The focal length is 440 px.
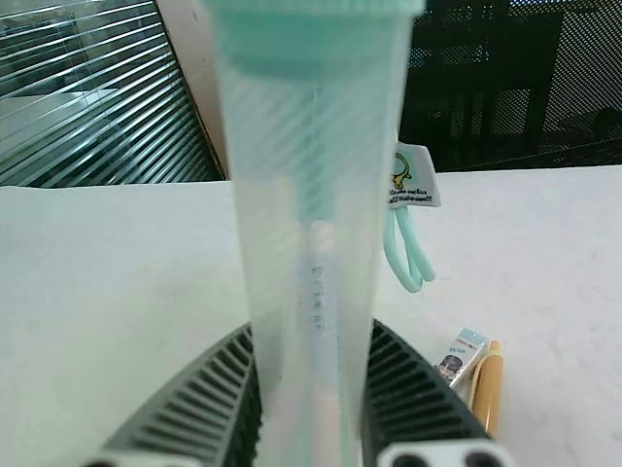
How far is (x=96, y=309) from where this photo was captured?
347 mm

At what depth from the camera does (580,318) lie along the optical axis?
263 mm

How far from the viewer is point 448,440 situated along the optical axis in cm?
11.3

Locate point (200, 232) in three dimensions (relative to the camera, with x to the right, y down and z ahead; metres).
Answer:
(-0.103, -0.011, 0.411)

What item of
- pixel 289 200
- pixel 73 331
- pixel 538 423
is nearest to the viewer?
pixel 289 200

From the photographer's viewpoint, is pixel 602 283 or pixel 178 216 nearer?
pixel 602 283

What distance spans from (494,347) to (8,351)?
34.0cm

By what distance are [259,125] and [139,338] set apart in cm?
24.6

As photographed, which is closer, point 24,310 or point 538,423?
point 538,423

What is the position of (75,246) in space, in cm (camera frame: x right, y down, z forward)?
(-23.1, 0.3, 43.3)

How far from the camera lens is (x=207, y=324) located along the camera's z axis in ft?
1.016

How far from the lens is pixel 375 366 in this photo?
0.148m

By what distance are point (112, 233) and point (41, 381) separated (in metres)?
0.177

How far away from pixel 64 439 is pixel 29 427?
30 millimetres

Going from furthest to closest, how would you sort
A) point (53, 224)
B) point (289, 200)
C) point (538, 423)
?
point (53, 224), point (538, 423), point (289, 200)

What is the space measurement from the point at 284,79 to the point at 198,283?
10.41 inches

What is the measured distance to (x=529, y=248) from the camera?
0.319 m

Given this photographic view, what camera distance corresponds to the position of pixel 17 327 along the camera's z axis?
348 millimetres

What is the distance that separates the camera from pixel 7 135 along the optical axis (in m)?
0.729

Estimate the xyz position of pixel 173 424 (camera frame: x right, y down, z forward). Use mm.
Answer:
(-38, 50, 122)

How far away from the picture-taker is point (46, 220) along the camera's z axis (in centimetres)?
49.4

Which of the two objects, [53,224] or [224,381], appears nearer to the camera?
[224,381]

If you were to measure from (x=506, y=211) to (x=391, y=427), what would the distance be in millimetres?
284
